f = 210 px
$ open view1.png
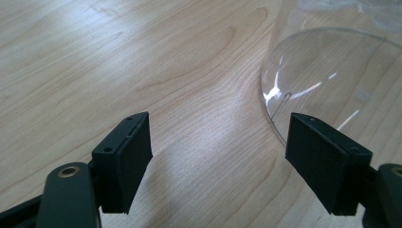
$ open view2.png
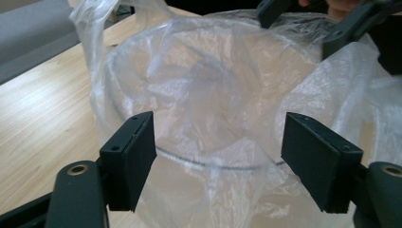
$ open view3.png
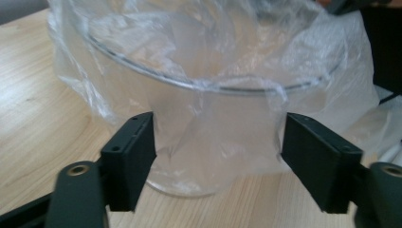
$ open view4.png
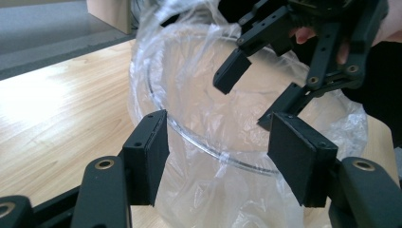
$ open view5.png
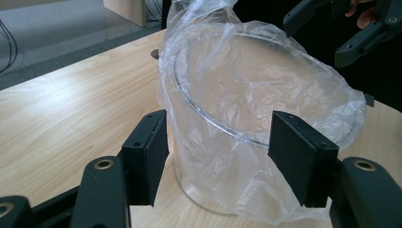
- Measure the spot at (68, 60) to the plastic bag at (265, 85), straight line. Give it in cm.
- 157.8 cm.
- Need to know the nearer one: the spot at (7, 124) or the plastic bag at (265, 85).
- The plastic bag at (265, 85).
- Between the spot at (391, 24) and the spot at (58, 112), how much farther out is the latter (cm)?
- 14.2 cm.
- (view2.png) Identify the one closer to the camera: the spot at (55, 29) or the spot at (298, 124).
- The spot at (298, 124).
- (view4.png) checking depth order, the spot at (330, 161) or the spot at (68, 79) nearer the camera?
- The spot at (330, 161).
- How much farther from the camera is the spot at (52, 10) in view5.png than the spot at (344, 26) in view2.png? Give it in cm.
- 169.2 cm.
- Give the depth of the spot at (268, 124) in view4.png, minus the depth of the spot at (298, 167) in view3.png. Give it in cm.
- 6.3 cm.
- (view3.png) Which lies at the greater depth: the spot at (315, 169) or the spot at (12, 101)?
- The spot at (12, 101).
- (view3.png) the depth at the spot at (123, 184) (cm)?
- 7.1 cm.
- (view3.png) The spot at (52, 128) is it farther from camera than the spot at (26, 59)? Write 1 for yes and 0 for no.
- 0
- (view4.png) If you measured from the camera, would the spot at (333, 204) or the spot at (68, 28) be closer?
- The spot at (333, 204).
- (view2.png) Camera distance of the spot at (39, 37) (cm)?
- 159.7 cm.
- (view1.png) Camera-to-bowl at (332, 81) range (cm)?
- 15.1 cm.
